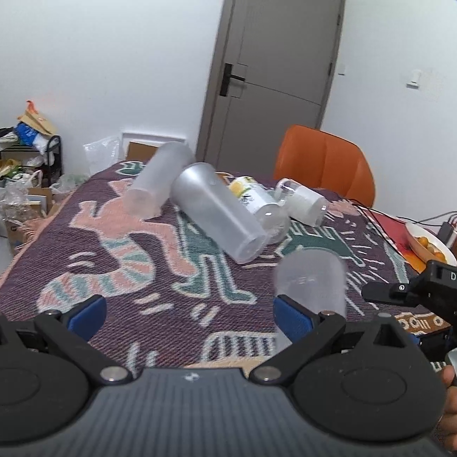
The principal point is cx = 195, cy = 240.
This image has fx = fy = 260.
Operator: What are the coordinates, in cm, of the frosted cup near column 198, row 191 in a camera-centered frame with axes x forward, y right, z down?
Robot: (36.0, 1.2, -6.0)
